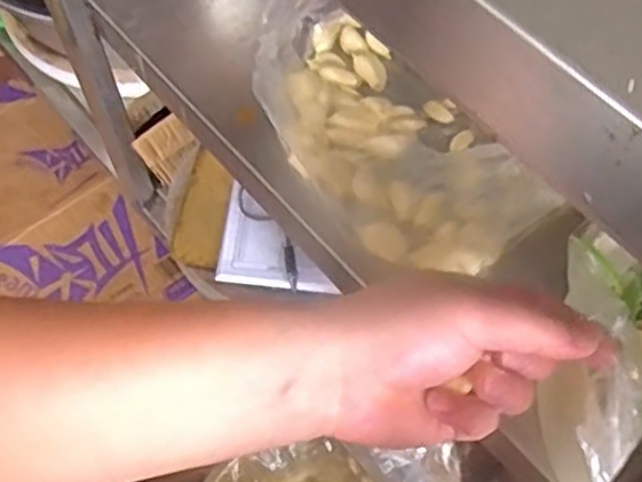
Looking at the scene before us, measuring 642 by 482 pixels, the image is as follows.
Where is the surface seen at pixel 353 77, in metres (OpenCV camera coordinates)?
(0.024, -0.121, 0.602)

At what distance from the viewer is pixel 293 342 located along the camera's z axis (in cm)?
35.8

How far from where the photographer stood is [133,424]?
1.153 feet

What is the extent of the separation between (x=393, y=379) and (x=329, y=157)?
236 millimetres

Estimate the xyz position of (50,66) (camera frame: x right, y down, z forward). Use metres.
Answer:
(-0.321, -0.203, 0.951)

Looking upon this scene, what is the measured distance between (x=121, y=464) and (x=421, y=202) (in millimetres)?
267

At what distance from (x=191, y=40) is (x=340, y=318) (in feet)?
1.233

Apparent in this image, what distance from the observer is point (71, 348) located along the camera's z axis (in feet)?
1.159

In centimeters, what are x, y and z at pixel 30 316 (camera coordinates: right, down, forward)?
(-13.6, 3.6, 36.4)

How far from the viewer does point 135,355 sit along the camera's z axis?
35.2cm

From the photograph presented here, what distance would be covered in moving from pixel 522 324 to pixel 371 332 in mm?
69

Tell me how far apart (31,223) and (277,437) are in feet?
2.693

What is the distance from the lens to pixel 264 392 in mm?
356

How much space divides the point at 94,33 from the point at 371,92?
26.2 centimetres

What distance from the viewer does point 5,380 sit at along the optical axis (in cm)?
34.2

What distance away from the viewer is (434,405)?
14.90 inches

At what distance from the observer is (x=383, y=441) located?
37.4 centimetres

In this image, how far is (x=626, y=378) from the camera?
0.369 meters
